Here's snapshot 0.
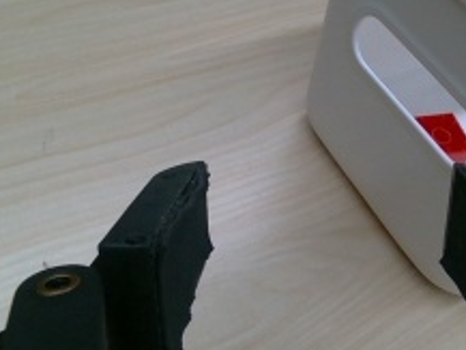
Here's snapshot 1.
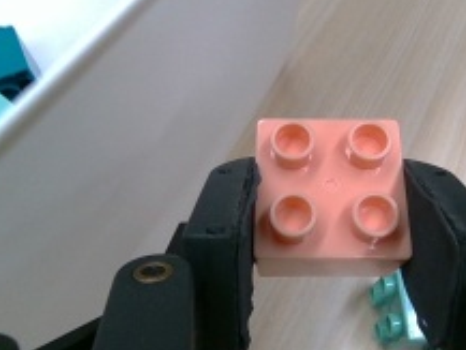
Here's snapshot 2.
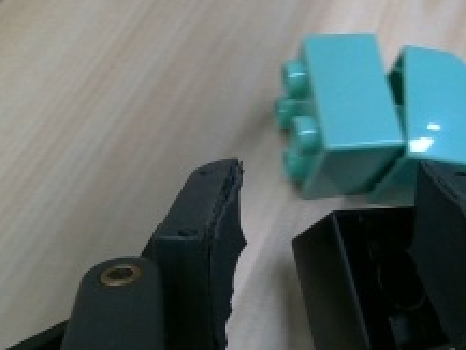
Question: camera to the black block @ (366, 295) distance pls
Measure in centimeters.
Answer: 9.3 cm.

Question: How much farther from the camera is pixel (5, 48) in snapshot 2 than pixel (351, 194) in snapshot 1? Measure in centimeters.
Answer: 5.9 cm.

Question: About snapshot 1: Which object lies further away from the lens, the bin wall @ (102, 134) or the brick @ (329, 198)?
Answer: The bin wall.

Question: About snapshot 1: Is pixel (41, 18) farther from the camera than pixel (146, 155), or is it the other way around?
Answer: Pixel (41, 18).

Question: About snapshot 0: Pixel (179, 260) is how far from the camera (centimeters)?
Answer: 8.1 cm.

